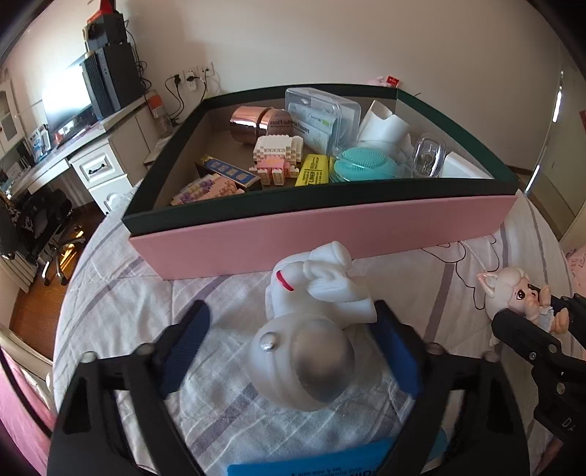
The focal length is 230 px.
<question>How long would a straight line from the spot at pixel (479, 238) to the spot at pixel (418, 296) be? [inches]</question>
<answer>~3.5 inches</answer>
<question>I'd like to know which is nearer the camera: the spot at pixel (225, 131) or the spot at pixel (299, 115).</question>
<answer>The spot at pixel (299, 115), it seems.</answer>
<question>Checking: how far is the spot at pixel (219, 237) from the spot at pixel (446, 167)? [inches]</question>
<answer>Around 7.1 inches, point to point.</answer>
